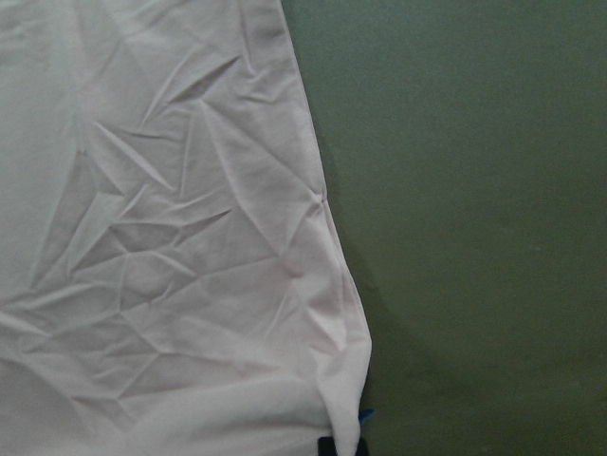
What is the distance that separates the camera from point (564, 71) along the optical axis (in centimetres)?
19.7

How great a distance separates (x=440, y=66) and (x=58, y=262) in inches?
8.11

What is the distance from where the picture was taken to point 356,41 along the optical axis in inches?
8.19

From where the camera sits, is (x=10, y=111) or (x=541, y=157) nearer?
(x=541, y=157)

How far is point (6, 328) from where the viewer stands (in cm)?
21.7

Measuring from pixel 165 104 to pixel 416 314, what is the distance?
0.156 metres

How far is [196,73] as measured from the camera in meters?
0.216

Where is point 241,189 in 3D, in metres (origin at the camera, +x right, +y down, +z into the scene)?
(-0.030, -0.018, 0.210)

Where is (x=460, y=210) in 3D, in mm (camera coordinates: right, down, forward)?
(70, -7, 199)

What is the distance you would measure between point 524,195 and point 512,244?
23mm

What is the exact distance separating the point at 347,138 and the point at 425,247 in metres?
0.062

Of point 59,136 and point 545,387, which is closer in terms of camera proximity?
point 545,387

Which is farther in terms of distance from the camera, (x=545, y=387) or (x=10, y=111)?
(x=10, y=111)

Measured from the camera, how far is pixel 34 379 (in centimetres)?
21.5

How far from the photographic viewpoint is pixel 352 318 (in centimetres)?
19.3

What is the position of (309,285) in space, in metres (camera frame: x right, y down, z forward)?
(0.002, 0.027, 0.201)

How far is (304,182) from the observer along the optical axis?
20.6cm

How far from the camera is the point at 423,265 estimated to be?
19.9 centimetres

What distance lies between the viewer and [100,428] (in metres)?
0.209

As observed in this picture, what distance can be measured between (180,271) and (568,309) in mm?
177

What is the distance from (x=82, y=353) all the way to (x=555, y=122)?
0.808ft
